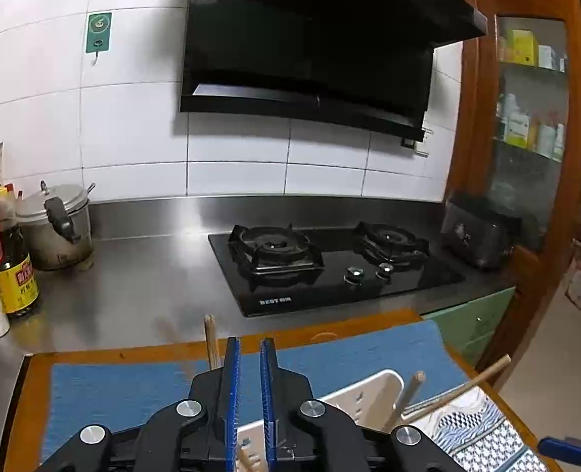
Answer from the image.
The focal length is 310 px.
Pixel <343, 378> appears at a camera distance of 43.2 centimetres.
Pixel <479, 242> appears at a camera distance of 98.2 centimetres.
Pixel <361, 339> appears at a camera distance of 50.7 centimetres.
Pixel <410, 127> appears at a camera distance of 108.2 centimetres.
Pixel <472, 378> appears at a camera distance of 45.9 centimetres.
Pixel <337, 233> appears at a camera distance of 111.3 centimetres.
